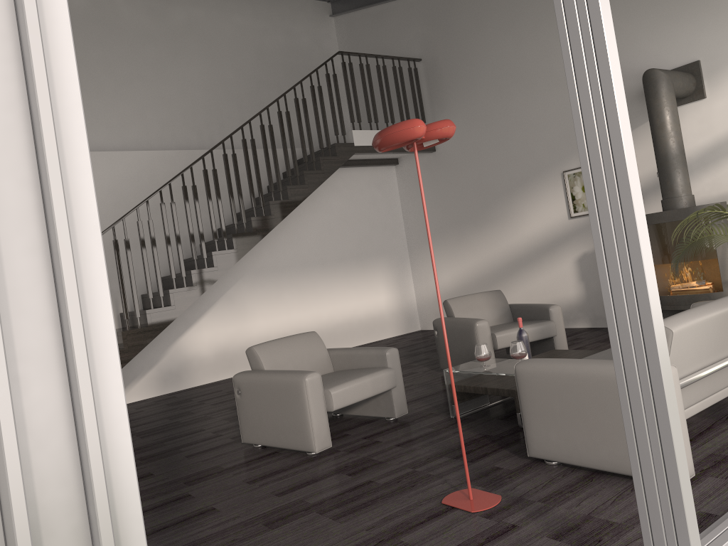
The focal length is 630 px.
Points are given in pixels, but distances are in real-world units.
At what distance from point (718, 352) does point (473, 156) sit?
5.97 metres

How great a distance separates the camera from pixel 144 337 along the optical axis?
260 inches

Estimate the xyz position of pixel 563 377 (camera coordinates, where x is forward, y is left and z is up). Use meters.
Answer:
(3.10, -0.98, -0.64)

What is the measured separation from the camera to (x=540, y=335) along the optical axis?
18.5ft

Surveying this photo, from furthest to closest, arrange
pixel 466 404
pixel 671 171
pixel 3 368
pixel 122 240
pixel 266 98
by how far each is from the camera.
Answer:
pixel 266 98 → pixel 122 240 → pixel 671 171 → pixel 466 404 → pixel 3 368

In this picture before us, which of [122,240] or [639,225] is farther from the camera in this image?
[122,240]

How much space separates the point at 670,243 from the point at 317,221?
484cm

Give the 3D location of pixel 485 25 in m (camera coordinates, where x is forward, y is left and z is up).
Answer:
(8.40, -1.63, 2.97)

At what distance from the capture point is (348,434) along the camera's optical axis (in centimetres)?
448

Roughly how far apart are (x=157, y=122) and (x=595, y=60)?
26.5 feet

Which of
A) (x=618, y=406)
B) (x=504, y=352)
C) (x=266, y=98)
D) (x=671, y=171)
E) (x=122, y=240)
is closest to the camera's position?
(x=618, y=406)

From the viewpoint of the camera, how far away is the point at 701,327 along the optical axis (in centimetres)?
297

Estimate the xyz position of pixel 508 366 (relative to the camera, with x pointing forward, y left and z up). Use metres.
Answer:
(4.24, -0.97, -0.79)

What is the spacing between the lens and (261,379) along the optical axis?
4346 mm

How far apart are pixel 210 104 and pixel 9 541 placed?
9.21 metres

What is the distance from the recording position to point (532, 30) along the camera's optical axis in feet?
25.7

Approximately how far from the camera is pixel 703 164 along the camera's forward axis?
6373 mm

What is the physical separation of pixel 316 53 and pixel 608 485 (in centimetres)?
925

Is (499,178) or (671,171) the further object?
(499,178)

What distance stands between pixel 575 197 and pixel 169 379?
5392mm

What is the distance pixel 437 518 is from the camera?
2826mm

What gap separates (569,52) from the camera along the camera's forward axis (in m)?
1.96
